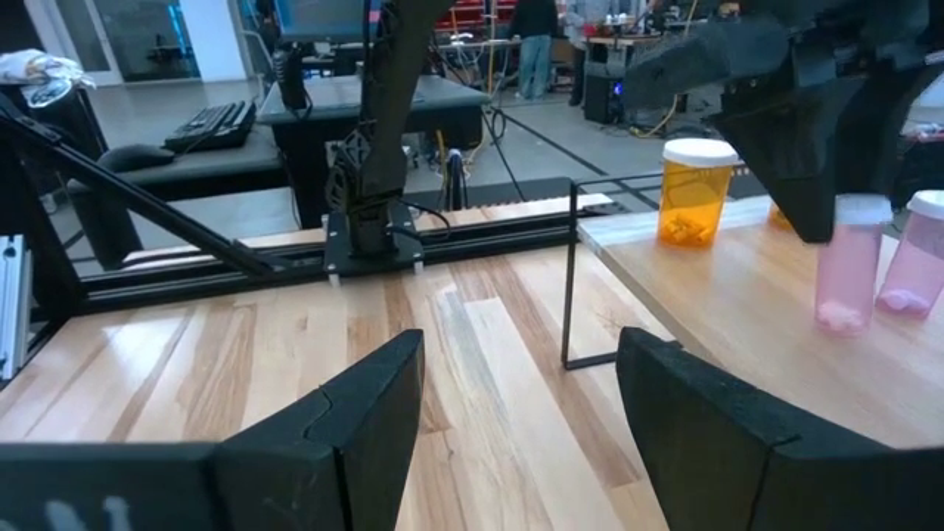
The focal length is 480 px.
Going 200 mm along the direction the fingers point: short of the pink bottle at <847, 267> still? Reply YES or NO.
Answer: NO.
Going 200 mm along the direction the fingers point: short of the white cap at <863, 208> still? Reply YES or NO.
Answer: NO.
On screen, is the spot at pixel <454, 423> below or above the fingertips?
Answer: In the picture, the spot at pixel <454, 423> is below the fingertips.
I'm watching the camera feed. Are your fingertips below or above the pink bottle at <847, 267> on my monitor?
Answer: In the frame, the fingertips are below the pink bottle at <847, 267>.
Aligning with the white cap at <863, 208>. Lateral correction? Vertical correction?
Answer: To point right at the white cap at <863, 208>, I need to shift 160 mm right and 6 mm up.
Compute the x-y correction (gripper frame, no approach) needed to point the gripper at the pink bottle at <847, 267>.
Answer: In gripper coordinates, pointing the fingers straight at the pink bottle at <847, 267> calls for a shift of 165 mm right and 24 mm down.
